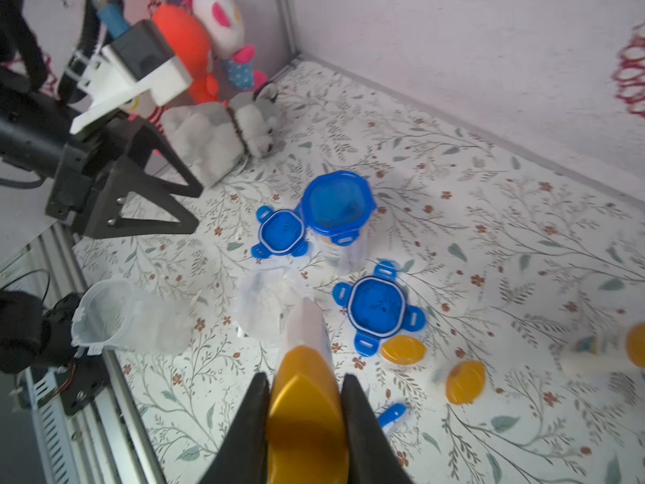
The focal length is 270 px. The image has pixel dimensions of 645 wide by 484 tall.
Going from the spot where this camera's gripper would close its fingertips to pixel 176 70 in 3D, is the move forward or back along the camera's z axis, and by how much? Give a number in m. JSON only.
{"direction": "forward", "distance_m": 0.094}

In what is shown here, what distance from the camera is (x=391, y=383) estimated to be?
364 mm

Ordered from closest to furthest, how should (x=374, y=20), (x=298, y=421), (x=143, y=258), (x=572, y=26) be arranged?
(x=298, y=421) < (x=572, y=26) < (x=143, y=258) < (x=374, y=20)

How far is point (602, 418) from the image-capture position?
0.324 meters

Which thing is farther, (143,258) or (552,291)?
(143,258)

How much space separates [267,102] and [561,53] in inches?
18.33

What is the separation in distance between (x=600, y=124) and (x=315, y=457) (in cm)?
58.2

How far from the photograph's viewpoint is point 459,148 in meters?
0.513

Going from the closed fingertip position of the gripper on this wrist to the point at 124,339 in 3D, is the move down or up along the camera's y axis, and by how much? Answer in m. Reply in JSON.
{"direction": "down", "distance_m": 0.058}

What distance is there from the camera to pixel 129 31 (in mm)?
173

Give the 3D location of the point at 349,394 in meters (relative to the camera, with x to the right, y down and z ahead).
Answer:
(0.008, 0.043, 0.083)

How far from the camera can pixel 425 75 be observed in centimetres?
55.9

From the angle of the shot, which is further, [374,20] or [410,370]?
[374,20]

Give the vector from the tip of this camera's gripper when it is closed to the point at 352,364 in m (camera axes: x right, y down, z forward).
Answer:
(0.045, 0.108, 0.284)

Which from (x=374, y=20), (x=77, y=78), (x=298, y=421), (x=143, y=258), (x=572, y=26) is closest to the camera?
(x=298, y=421)

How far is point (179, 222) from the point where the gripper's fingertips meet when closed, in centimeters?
19.7

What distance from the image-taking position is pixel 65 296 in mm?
494

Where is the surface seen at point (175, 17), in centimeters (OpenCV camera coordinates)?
(-27.3, -38.7, 47.5)

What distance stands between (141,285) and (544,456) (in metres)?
0.620

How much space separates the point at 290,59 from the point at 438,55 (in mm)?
439

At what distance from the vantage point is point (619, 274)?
386 mm

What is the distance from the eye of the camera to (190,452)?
14.03 inches

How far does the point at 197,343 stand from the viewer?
0.420m

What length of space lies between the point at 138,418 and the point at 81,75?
42.0 centimetres

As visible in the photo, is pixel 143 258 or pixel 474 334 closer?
pixel 474 334

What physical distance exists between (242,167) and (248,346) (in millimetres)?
345

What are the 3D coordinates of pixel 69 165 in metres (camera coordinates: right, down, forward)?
(-0.183, -0.051, 0.182)
